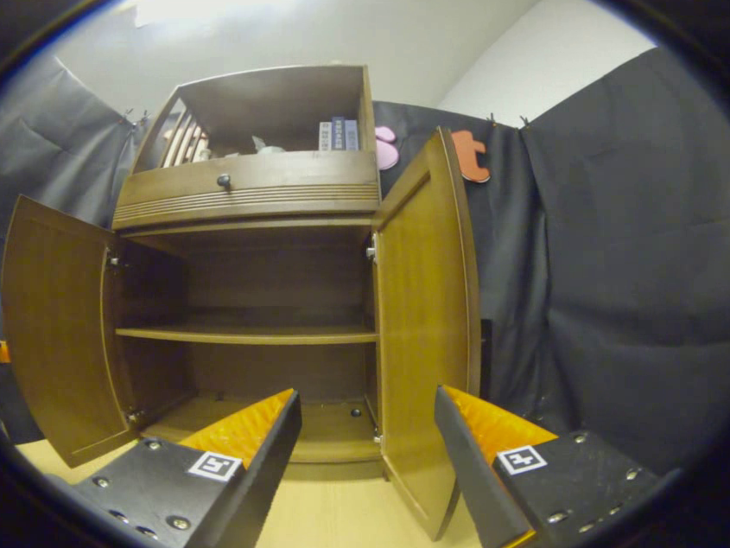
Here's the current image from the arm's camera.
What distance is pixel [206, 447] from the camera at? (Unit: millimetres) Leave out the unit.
76
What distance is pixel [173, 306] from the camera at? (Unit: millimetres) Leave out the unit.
661
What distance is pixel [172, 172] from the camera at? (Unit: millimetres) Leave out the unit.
446
